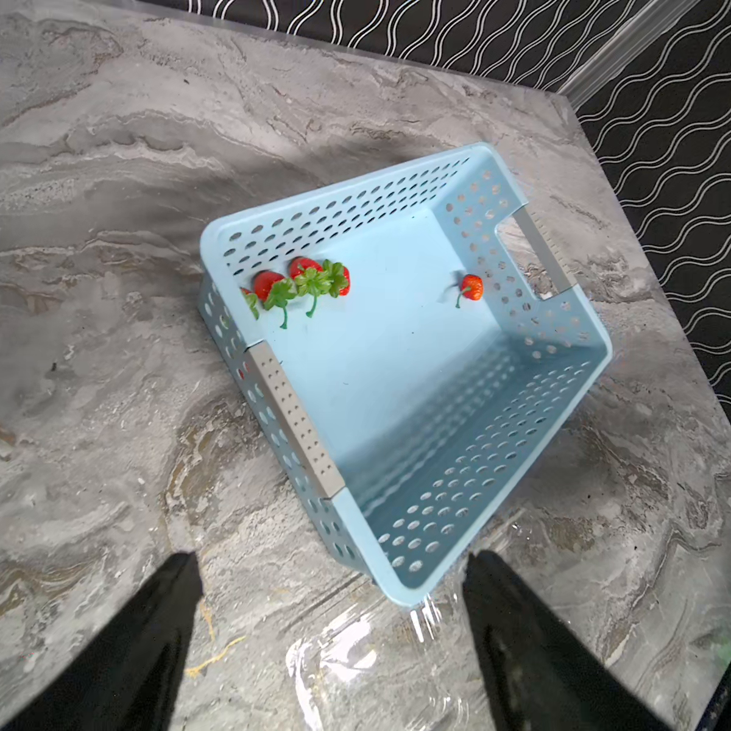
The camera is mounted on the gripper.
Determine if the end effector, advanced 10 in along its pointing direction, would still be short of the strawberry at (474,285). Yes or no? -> Yes
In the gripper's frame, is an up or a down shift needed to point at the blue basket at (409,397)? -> Down
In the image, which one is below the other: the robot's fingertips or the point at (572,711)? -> The point at (572,711)
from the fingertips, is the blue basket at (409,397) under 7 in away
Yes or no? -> No
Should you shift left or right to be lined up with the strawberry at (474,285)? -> Right
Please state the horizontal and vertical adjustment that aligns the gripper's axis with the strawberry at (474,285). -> 5.3 in to the right and 1.7 in down
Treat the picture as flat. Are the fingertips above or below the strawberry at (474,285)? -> Below
